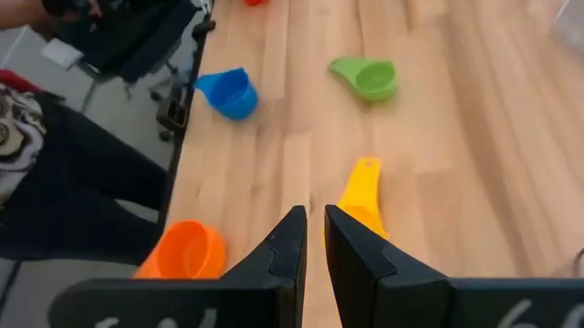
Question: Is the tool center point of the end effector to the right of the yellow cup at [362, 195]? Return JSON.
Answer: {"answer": false}

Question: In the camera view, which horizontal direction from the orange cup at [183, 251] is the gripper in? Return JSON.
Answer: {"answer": "right"}

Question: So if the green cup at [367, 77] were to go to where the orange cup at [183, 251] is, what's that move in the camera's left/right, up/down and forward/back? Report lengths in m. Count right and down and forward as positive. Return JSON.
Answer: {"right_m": -0.266, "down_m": 0.253, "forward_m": -0.020}

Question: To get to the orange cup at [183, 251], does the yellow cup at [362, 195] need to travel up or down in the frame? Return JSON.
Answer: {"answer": "down"}

